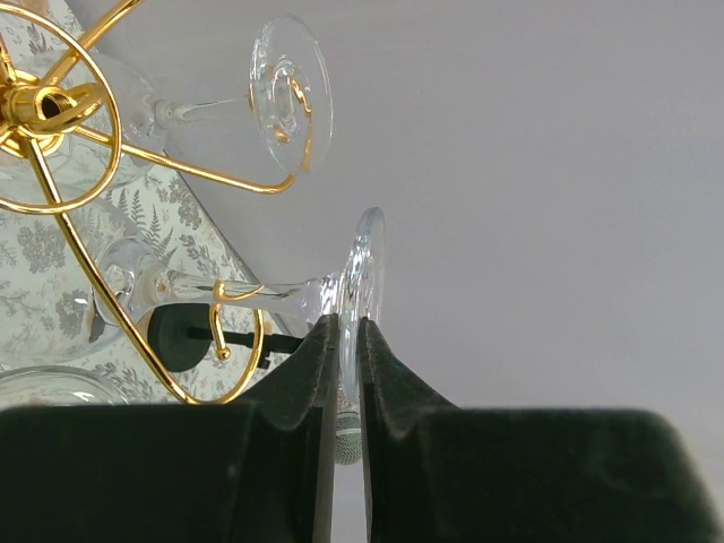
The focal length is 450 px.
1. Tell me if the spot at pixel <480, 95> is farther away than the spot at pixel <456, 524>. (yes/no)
Yes.
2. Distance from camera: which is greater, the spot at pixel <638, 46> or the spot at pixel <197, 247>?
The spot at pixel <197, 247>.
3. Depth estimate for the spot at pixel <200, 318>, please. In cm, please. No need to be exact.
About 63 centimeters.
